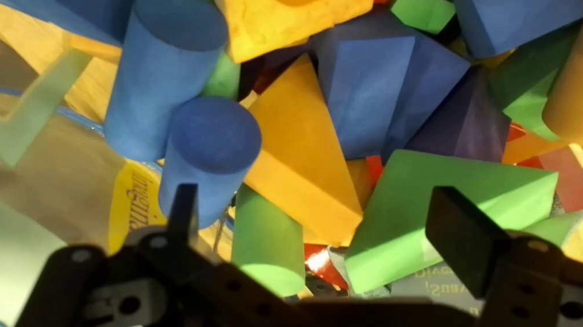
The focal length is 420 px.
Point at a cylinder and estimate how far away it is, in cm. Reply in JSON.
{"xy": [268, 233], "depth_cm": 20.5}
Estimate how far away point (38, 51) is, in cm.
37.2
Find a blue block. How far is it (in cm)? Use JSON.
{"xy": [176, 37], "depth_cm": 15.9}
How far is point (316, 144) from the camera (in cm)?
20.0
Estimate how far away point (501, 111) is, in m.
0.232
